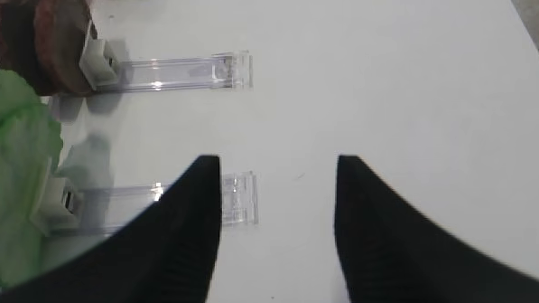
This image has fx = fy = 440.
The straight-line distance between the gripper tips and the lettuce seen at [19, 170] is 21.5 centimeters.
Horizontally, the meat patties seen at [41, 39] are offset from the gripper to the left.
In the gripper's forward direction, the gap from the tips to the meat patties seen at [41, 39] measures 20.9 centimeters.
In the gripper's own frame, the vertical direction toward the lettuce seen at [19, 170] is down.
